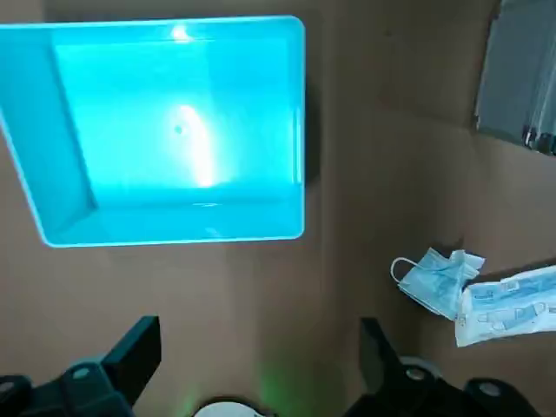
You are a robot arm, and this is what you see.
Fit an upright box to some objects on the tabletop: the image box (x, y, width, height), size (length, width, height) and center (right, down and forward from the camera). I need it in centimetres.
- blue face mask: [390, 248, 95, 73], [14.8, 7.9, 6.7], [26.4, 11.3, 52.6] cm

